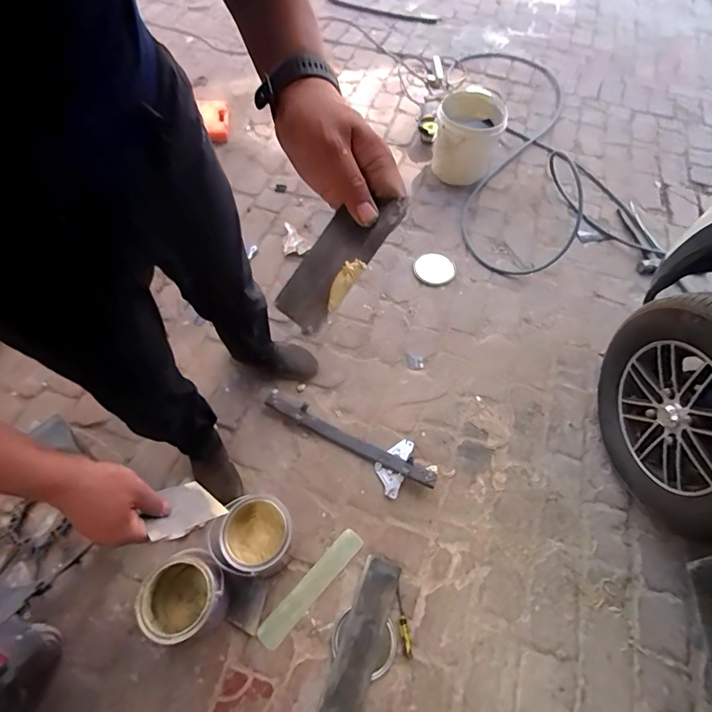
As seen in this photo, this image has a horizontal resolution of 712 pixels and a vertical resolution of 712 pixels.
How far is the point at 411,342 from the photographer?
138.2 centimetres

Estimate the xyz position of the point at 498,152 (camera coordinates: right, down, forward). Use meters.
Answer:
(0.662, -0.947, 1.957)

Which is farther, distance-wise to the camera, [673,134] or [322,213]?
[673,134]

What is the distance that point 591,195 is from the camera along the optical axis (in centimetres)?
178.2

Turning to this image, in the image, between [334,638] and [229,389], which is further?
[229,389]

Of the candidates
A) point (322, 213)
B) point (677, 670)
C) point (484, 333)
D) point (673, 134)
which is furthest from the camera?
point (673, 134)

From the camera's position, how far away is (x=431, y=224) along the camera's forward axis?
5.337 ft

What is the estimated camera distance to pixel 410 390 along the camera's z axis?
1.314m

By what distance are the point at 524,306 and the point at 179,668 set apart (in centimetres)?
143.1

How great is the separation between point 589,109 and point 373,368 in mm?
1933

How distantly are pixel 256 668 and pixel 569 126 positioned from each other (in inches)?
96.74

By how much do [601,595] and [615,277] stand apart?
1070mm

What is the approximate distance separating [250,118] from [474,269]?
127.8cm

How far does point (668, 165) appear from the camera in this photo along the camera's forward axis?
6.138 ft

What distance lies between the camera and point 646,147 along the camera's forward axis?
77.18 inches

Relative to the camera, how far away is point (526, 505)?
113.8 cm

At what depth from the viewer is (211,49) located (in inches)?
86.21

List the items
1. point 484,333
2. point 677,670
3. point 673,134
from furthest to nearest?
point 673,134, point 484,333, point 677,670

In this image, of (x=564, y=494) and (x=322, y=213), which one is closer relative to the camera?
(x=564, y=494)

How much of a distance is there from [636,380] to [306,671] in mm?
1064

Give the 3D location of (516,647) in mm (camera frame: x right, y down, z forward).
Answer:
(373, 680, 978)

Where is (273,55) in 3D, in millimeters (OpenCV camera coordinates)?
(-70, -254, 355)

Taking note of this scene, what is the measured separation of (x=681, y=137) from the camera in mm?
1963
